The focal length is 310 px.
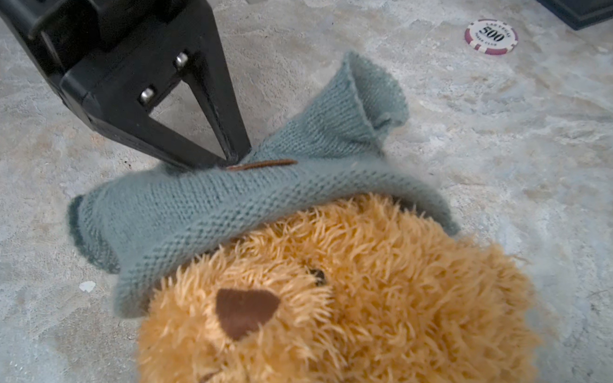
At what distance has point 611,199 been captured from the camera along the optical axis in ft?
0.714

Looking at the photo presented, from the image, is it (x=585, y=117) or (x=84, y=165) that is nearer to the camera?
(x=84, y=165)

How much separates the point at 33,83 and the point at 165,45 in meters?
0.219

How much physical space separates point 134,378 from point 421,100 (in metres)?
0.259

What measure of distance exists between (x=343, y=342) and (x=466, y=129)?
8.25 inches

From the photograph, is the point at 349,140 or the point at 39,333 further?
the point at 39,333

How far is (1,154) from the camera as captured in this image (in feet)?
0.722

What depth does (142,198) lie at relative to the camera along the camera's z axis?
0.347ft

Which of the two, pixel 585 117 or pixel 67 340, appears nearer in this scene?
pixel 67 340

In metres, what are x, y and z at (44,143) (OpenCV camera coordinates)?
(-0.203, -0.035, 0.227)

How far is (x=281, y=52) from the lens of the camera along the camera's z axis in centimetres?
28.4

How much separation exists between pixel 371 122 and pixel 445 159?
121mm

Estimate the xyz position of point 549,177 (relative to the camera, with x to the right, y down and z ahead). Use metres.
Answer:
(0.156, -0.007, 0.225)

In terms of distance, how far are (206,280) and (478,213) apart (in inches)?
7.24

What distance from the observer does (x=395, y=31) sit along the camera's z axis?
301 mm

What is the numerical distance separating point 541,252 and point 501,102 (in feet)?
0.373

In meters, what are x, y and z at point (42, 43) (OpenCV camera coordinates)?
(-0.091, -0.047, 0.104)

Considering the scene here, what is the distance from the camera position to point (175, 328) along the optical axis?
0.076 m

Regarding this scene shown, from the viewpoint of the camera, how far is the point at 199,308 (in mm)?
77

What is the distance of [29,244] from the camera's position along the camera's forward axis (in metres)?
0.184

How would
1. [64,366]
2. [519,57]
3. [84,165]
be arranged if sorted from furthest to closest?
[519,57]
[84,165]
[64,366]

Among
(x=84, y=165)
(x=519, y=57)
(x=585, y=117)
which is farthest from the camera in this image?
(x=519, y=57)

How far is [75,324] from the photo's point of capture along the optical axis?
0.526ft
